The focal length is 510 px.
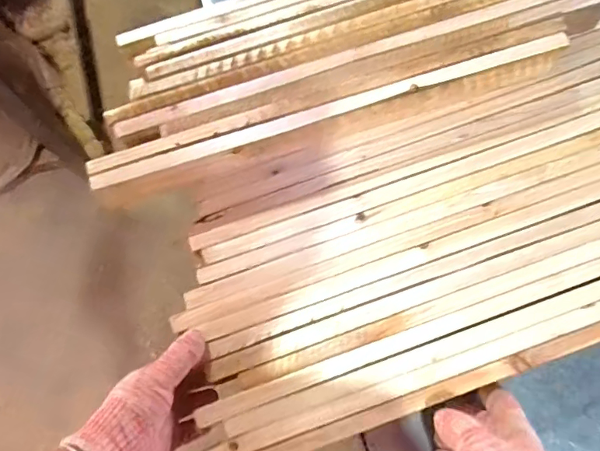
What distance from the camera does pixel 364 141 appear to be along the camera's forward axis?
1.753 feet

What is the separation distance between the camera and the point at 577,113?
1.816ft

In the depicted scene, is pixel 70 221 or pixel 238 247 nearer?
pixel 238 247

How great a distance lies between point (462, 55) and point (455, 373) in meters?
0.319

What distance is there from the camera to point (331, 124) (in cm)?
50.9

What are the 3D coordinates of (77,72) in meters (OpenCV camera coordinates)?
(-0.590, -0.405, 1.342)

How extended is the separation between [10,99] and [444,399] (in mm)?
1017

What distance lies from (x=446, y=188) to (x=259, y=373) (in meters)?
0.268

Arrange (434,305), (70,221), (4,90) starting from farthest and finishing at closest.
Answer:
(70,221), (4,90), (434,305)

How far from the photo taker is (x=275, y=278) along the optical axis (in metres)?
0.501

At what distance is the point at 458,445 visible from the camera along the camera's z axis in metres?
0.398

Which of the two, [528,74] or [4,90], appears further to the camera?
[4,90]

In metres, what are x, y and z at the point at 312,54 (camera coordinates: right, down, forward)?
(0.013, -0.179, 0.532)

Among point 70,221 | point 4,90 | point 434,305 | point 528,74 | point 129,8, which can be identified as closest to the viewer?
point 434,305

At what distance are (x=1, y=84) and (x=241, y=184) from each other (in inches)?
29.33

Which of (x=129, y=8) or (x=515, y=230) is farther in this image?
(x=129, y=8)

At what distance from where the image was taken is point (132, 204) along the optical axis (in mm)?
1339

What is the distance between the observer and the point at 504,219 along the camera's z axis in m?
0.514

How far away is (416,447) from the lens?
484 millimetres

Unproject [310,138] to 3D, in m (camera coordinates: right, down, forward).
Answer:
(0.011, -0.088, 0.511)

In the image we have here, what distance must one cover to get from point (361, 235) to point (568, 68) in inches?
12.26

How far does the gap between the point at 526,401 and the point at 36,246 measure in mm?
1290

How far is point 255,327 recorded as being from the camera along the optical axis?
48.5cm
